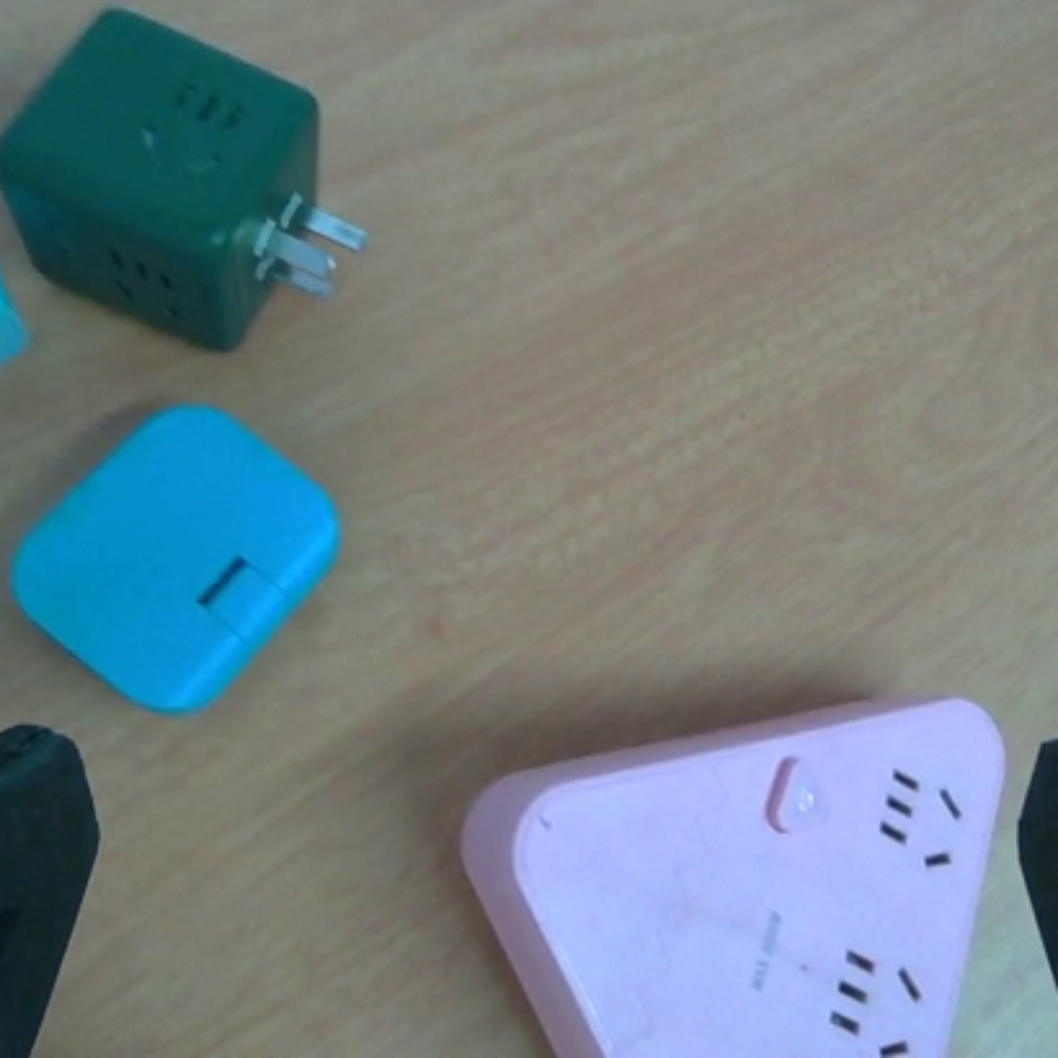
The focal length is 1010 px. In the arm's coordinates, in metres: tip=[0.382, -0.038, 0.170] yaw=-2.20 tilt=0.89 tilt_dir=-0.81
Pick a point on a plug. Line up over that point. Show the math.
Plug: at (156, 169)
Spot straight below the gripper: (408, 842)
Offset right in the image ≈ -0.072 m
Offset up in the image ≈ 0.138 m
Image right, in the arm's axes = (cos(yaw), sin(yaw)) = (cos(-2.20), sin(-2.20)) = (-0.589, -0.808)
Image up, in the arm's axes = (-sin(yaw), cos(yaw)) = (0.808, -0.589)
Move = offset right × image right + offset up × image up = -0.072 × (-0.589, -0.808) + 0.138 × (0.808, -0.589) = (0.154, -0.023) m
Goal = tip + move = (0.382, -0.038) + (0.154, -0.023) = (0.536, -0.061) m
Distance to move = √(0.154² + (-0.023)²) = 0.156 m
Lined up before moving (within 0.02 m)? 0.156 ≥ 0.02, so no
